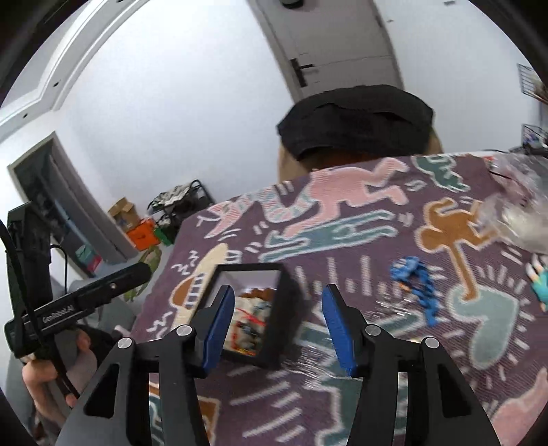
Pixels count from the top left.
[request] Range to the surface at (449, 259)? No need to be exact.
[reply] Roughly 21 cm.
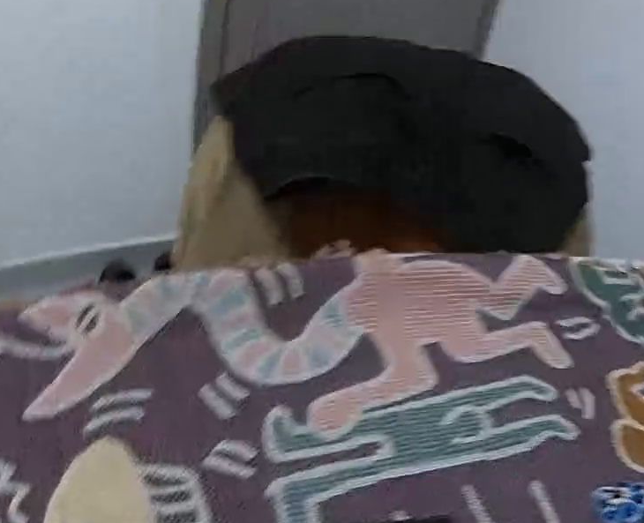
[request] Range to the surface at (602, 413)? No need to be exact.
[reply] Roughly 37 cm.
